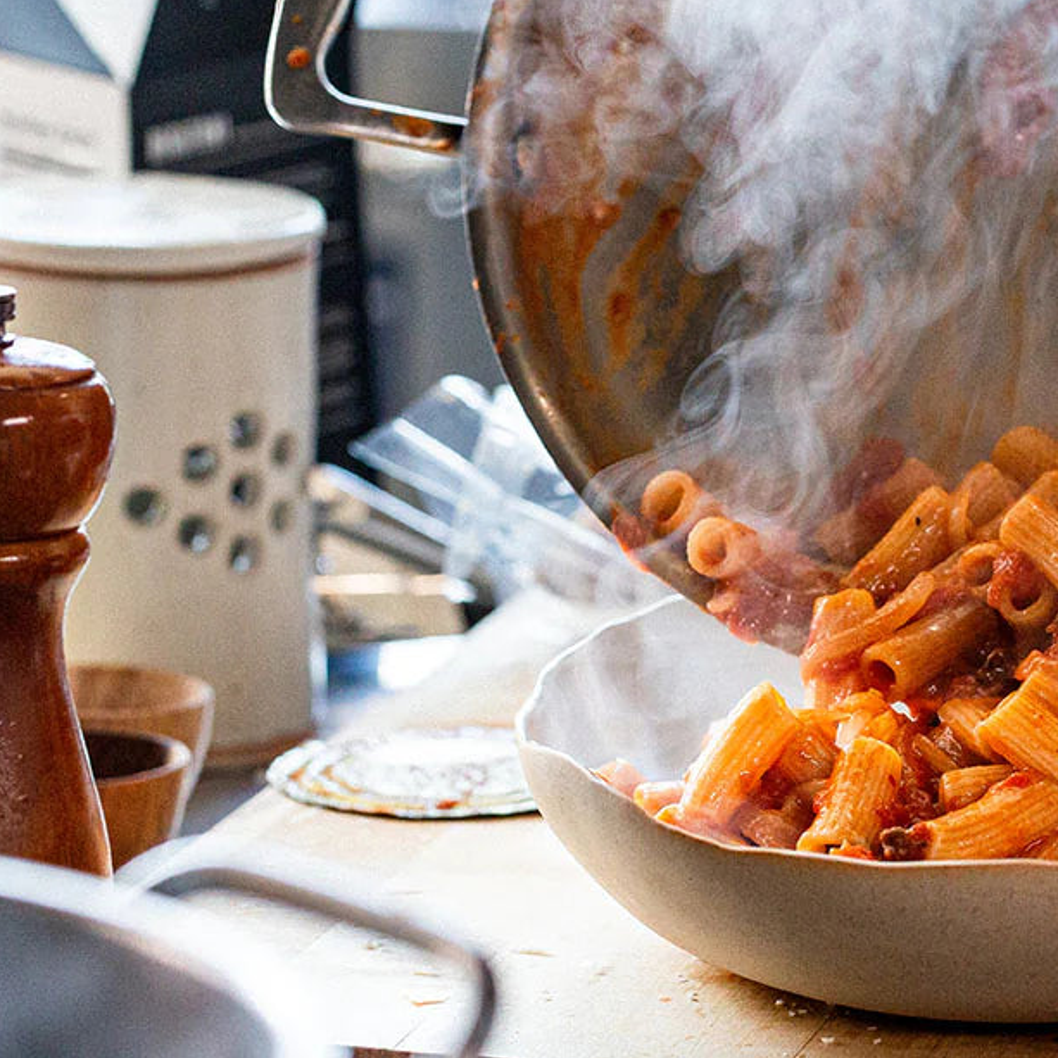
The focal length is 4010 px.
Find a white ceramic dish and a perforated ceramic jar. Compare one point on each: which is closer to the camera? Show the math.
White ceramic dish: pixel (986, 905), depth ≈ 111.4 cm
Perforated ceramic jar: pixel (180, 420), depth ≈ 136.1 cm
Depths: 111.4 < 136.1
Closer: white ceramic dish
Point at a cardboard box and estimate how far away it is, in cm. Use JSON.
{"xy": [149, 40], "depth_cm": 150.0}
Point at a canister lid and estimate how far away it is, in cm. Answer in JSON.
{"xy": [132, 223], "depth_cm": 137.1}
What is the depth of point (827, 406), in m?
1.291
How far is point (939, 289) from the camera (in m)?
1.296
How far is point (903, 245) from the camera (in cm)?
129.4
